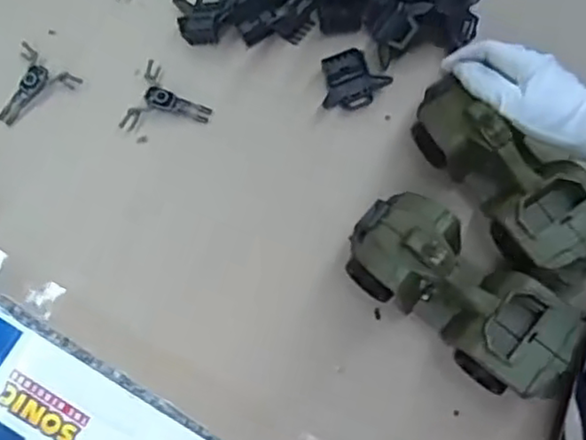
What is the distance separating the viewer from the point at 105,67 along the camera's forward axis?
2.083 feet

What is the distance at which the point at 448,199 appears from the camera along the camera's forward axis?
0.586 metres

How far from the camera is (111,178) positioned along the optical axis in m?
0.629

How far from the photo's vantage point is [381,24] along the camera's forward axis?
620 millimetres

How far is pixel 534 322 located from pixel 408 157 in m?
0.183

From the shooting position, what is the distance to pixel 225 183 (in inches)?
24.38

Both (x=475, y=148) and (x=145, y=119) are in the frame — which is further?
(x=145, y=119)

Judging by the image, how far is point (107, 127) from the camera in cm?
62.5

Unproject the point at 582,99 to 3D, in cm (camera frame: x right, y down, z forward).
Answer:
(22.6, -9.4, 51.8)

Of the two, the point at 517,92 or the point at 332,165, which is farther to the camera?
the point at 332,165

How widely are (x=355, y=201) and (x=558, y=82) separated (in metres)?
0.191

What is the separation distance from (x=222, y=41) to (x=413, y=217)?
262 millimetres

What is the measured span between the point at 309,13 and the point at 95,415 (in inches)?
16.45

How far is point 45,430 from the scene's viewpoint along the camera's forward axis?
0.540 meters

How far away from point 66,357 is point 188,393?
0.356 ft

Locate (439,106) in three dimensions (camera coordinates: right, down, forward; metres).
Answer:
(0.121, -0.095, 0.551)

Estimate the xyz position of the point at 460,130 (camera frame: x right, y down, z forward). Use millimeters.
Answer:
(135, -72, 534)

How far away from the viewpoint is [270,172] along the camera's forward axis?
1.993ft

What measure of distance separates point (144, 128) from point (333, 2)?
21.8 centimetres

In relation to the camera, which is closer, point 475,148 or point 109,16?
point 475,148

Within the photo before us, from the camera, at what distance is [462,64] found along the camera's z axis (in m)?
0.538
